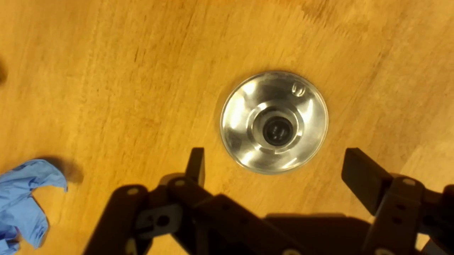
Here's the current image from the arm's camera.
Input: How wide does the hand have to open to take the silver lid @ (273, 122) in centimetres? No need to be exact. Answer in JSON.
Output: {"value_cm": 9}
